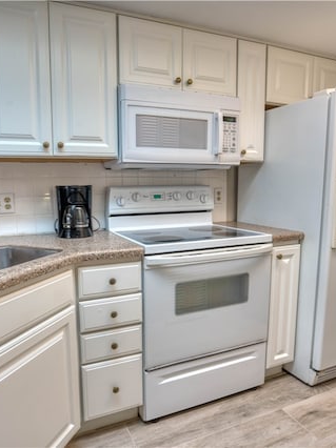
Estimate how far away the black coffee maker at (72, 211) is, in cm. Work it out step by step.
Endpoints: (74, 185), (74, 238)
Actual size ≈ 29.4 cm
Size in pixels = 238 - 185 = 53 px
Focal length ≈ 310 px
Depth = focal length · actual size / size in pixels = 310 · 29.4 / 53 = 172.0 cm
